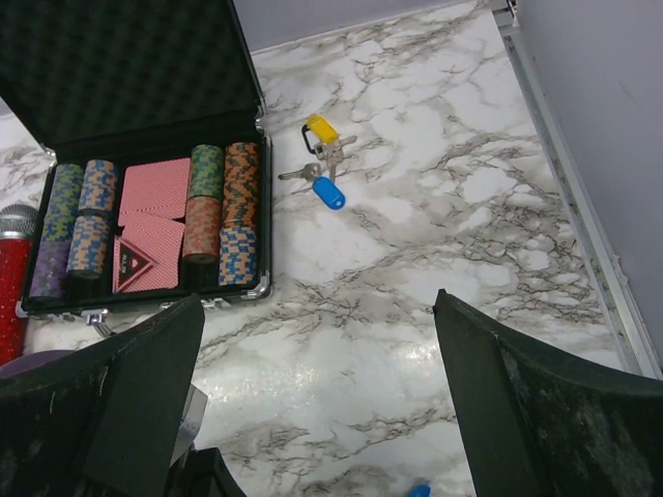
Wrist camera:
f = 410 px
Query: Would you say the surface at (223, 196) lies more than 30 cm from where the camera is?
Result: Yes.
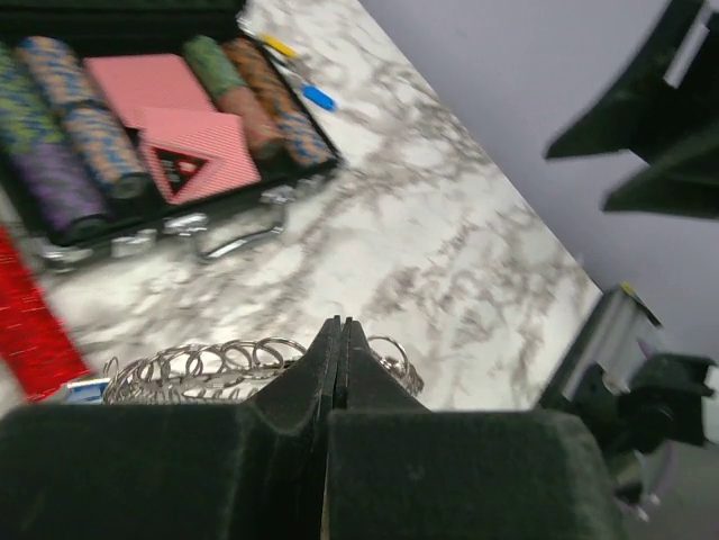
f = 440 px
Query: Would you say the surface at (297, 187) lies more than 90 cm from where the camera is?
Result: No.
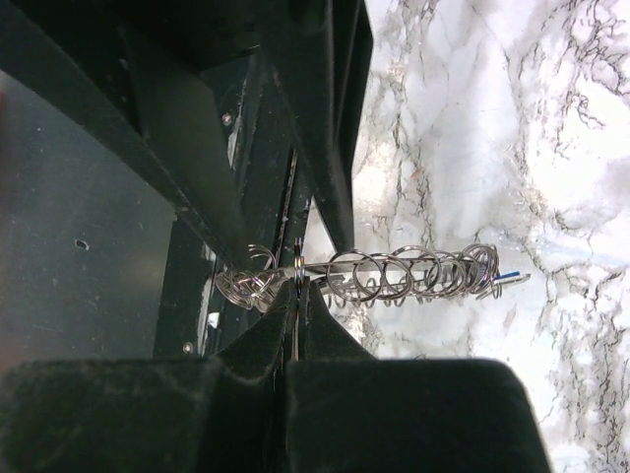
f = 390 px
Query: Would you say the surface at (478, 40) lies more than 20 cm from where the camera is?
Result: Yes.
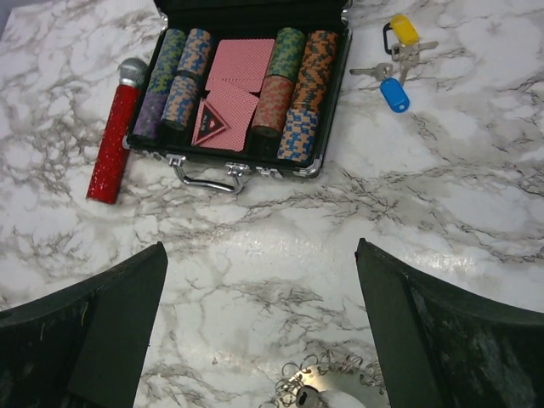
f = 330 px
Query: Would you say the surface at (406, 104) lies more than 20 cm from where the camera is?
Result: Yes.
